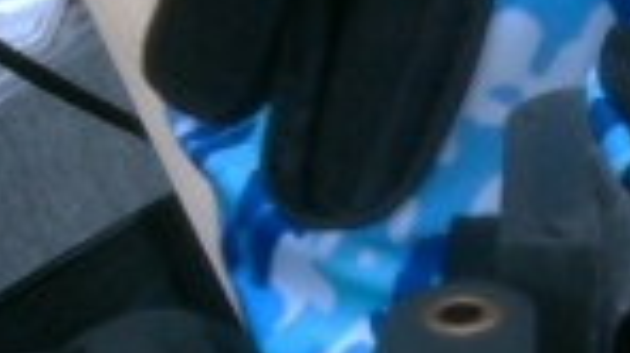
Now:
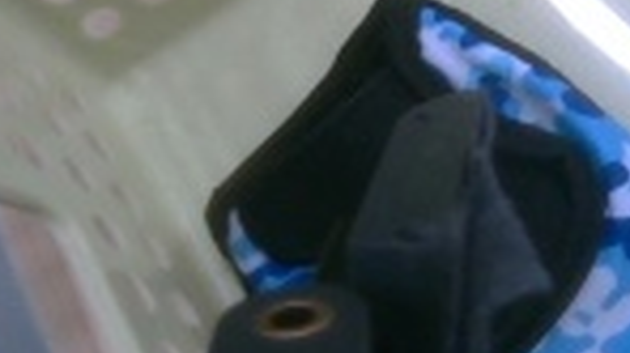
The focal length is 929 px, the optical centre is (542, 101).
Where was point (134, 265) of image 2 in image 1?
out of view
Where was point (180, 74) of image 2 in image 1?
out of view
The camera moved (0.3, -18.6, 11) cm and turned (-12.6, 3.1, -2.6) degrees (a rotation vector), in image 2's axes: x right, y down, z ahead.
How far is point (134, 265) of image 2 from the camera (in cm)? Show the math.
Match in image 1: out of view, so can't triangulate
Estimated depth ≈ 18.3 cm
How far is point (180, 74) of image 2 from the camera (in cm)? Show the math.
Match in image 1: out of view, so can't triangulate
Estimated depth ≈ 23.3 cm
